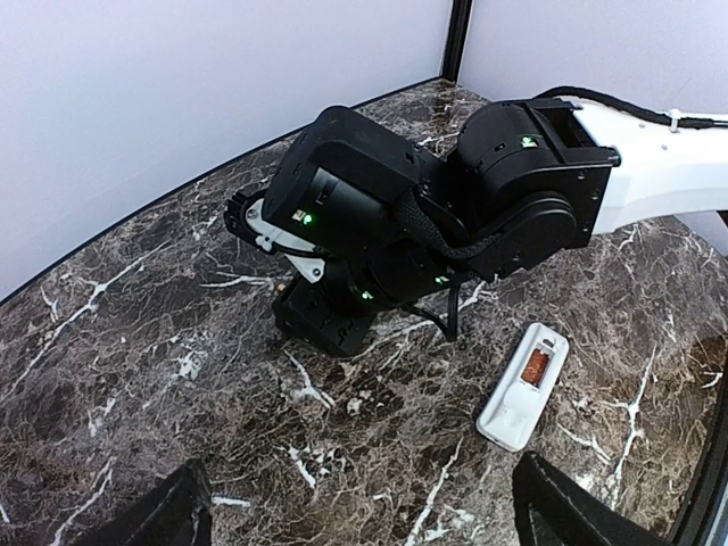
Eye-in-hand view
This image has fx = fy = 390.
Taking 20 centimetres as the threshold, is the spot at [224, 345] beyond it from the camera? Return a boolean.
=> true
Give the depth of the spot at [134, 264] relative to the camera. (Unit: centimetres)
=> It's roughly 41.2 centimetres from the lens.
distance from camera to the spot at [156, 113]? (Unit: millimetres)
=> Roughly 428 millimetres from the viewpoint.
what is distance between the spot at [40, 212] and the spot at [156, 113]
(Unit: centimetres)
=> They're about 19.7 centimetres apart.
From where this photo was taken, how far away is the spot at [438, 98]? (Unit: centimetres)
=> I'd say 68.8 centimetres.
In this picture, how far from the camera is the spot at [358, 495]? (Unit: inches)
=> Close to 10.9 inches.
